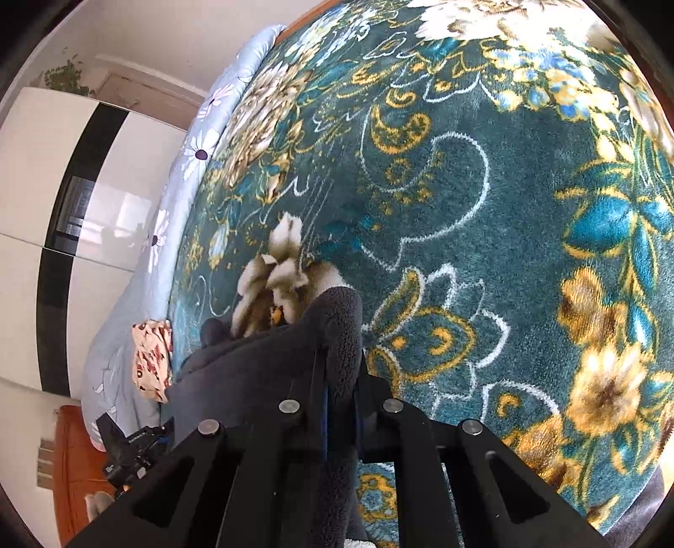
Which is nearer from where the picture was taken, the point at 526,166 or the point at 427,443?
the point at 427,443

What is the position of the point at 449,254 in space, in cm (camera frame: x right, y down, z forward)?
(5.2, -1.7, 11.1)

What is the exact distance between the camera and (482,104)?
104 millimetres

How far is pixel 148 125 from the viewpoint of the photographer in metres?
1.08

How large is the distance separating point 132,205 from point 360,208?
1.73 metres

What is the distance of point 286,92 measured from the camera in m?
0.30

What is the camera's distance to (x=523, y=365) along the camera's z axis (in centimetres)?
8.2

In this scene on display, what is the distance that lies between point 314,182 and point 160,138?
1746 millimetres

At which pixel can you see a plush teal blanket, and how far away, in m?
(484, 202), 0.103 m

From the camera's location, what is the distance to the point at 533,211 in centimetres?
8.6

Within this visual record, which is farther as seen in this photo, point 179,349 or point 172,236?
point 172,236

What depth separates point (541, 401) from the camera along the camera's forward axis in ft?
0.24

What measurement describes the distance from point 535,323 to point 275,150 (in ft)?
0.96

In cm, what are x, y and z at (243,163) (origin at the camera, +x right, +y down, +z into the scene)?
(-13.5, -18.4, 32.7)

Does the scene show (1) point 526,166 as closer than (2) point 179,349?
Yes

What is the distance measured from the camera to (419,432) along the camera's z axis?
66 mm

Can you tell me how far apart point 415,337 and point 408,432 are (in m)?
0.06

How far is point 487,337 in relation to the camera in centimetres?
9.5
